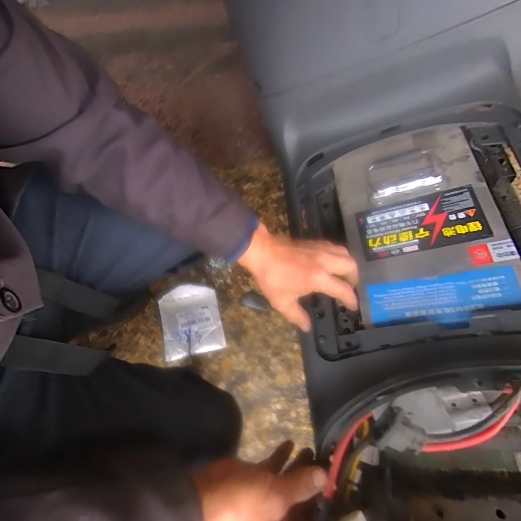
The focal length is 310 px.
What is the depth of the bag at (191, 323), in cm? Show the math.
Edges: (181, 284), (196, 355)
Real size ~ 15.6 cm
Apparent size = sqrt((196 - 181)**2 + (355 - 284)**2) = 73 px
Distance from the camera = focal length * real size / apparent size = 310 * 15.6 / 73 = 66.2 cm
